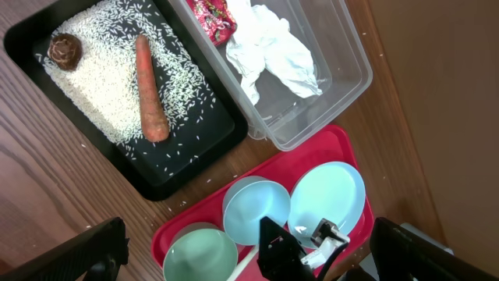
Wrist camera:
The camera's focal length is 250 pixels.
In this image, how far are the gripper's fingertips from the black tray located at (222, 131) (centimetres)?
32.7
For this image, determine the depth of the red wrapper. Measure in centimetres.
35.0
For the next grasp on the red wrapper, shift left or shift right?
left
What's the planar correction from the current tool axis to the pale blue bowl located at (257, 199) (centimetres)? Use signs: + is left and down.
[-1.3, 22.3]
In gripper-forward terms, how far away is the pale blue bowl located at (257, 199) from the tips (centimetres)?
29.4
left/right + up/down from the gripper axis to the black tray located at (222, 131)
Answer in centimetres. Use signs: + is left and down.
[4.6, 9.6]
